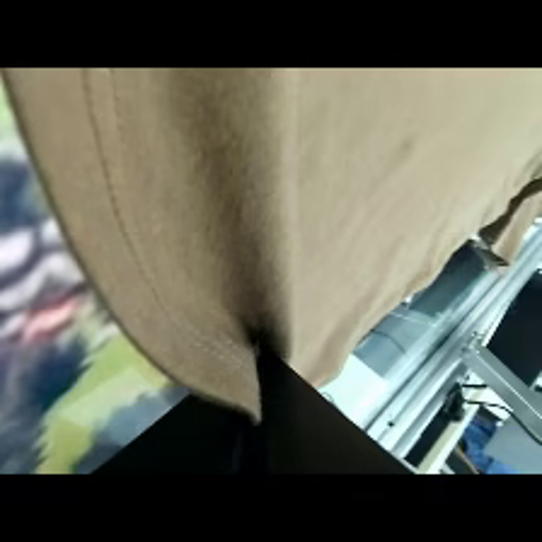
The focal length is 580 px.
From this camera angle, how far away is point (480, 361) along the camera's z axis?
0.548m

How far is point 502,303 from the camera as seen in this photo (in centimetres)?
58.0

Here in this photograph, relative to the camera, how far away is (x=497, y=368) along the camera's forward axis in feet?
1.787

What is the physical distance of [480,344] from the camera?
0.554 metres
